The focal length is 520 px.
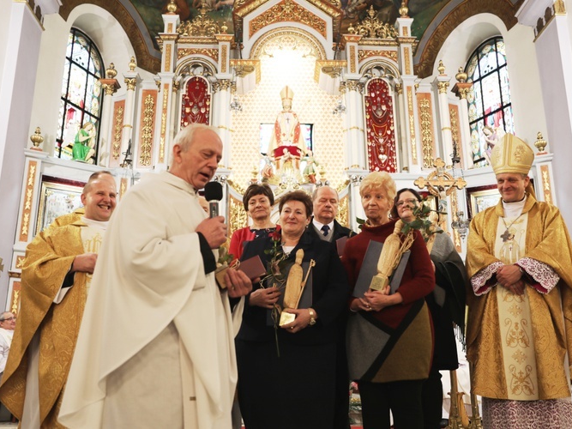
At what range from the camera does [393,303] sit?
8.31ft

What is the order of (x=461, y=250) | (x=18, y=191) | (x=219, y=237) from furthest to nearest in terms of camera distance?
1. (x=461, y=250)
2. (x=18, y=191)
3. (x=219, y=237)

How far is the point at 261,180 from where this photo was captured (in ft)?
32.1

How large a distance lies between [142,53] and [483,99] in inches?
287

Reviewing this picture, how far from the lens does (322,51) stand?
10785 millimetres

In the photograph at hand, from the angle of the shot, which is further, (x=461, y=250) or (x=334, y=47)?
(x=334, y=47)

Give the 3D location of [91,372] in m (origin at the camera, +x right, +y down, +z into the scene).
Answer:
(-0.68, 0.55, 1.82)

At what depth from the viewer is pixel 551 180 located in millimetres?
7817

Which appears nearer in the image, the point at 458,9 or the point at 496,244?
the point at 496,244

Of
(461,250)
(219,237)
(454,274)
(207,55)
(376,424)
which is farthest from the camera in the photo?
(207,55)

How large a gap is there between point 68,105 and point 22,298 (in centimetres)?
834

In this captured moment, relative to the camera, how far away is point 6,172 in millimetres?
6872

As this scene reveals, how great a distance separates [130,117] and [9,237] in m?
3.97

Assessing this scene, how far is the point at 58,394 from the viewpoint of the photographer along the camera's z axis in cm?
269

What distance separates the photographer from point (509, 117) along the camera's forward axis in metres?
10.4

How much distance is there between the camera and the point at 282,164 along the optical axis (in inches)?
388

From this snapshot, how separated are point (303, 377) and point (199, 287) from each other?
0.87m

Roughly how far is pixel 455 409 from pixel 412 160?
7.23m

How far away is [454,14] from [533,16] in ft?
10.6

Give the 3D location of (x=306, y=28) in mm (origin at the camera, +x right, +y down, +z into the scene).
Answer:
(427, -3850, 10853)

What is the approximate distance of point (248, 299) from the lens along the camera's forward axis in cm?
262

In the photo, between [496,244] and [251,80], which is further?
[251,80]

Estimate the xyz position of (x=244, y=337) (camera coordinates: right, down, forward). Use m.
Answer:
(-0.21, 0.62, 2.63)
